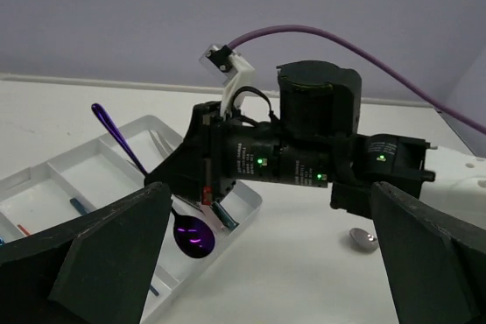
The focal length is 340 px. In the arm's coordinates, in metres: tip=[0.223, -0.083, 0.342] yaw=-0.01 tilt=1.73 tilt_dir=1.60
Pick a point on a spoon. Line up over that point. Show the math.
Spoon: at (193, 235)
Going straight down, the gripper lands: below the image
Offset right in the image ~ -0.032 m
Offset up in the image ~ 0.112 m
Image right, in the arm's axes = (cos(yaw), sin(yaw)) = (cos(-0.01), sin(-0.01)) = (1.000, -0.010)
Image up, in the arm's axes = (-sin(yaw), cos(yaw)) = (0.010, 1.000)
Move = offset right * image right + offset up * image up = -0.032 * (1.000, -0.010) + 0.112 * (0.010, 1.000) = (-0.031, 0.112) m
New position = tip + move = (0.223, -0.083) + (-0.031, 0.112) = (0.192, 0.029) m
Length of the move = sqrt((-0.031)**2 + 0.112**2) = 0.116 m
Lined up before the move (within 0.02 m)? 0.116 >= 0.02, so no
